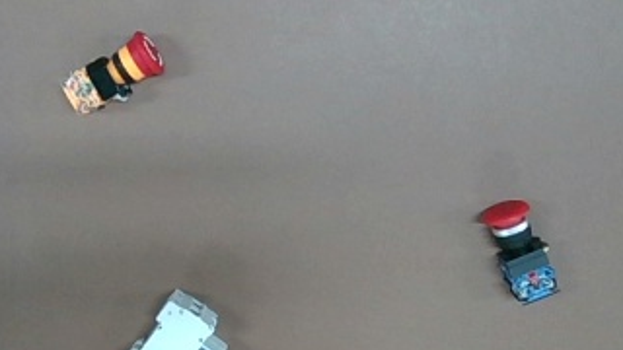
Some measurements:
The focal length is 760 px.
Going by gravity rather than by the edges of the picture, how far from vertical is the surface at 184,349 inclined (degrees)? 88
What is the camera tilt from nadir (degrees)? 8
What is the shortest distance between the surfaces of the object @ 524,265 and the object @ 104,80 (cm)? 28
